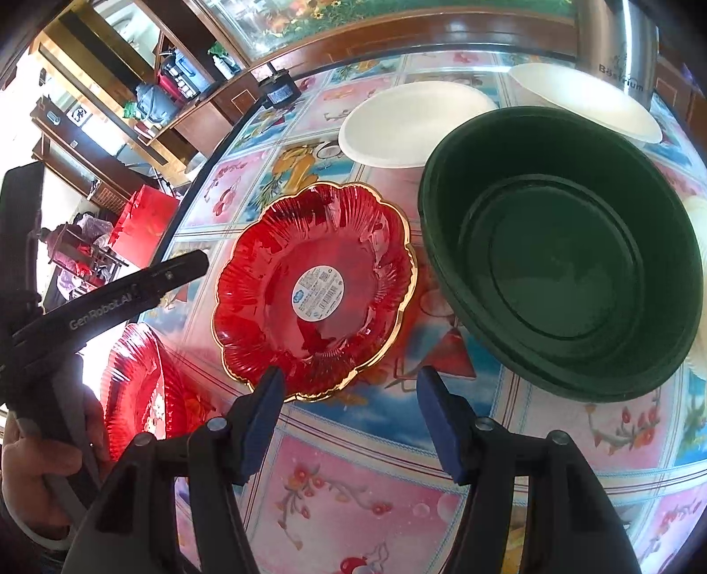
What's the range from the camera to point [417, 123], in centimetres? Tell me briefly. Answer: The camera sees point [417, 123] at a depth of 23.2 cm.
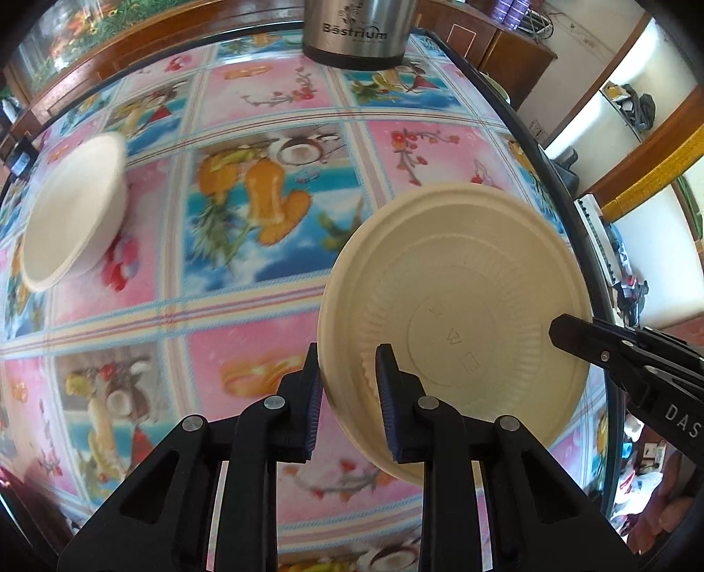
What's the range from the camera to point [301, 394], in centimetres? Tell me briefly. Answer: The camera sees point [301, 394] at a depth of 8.2 cm.
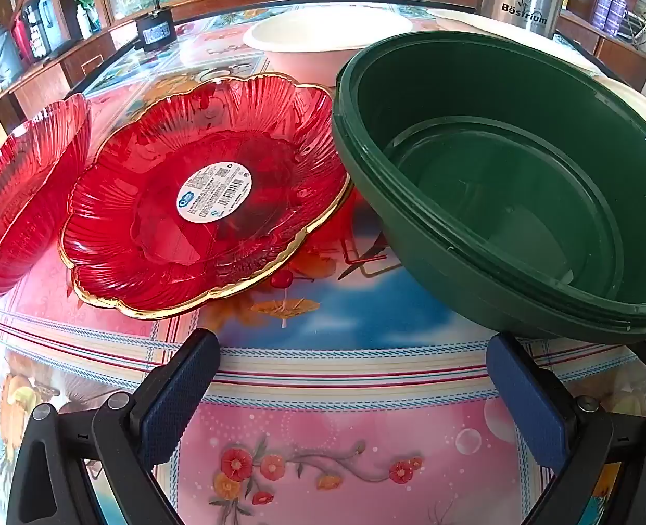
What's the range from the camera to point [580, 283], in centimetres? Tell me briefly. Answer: The camera sees point [580, 283] at a depth of 11.3 cm.
